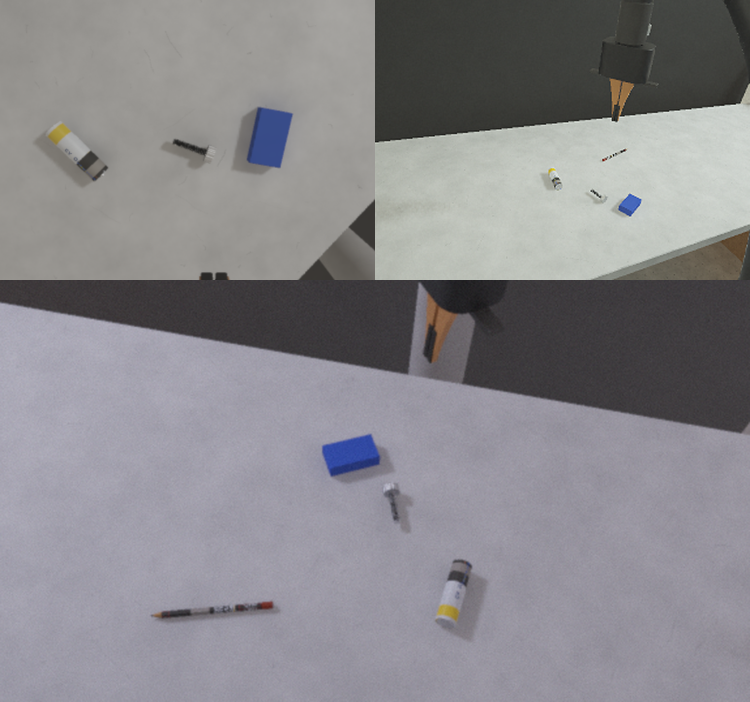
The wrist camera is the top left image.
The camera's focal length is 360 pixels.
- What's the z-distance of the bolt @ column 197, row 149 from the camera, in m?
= 0.382
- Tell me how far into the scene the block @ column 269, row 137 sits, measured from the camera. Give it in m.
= 0.374
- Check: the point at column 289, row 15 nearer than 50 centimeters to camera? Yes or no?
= yes
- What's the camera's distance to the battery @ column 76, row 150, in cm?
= 37.3
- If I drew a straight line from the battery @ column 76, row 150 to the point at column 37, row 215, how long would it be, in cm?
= 9.7
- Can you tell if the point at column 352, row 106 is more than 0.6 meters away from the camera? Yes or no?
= no
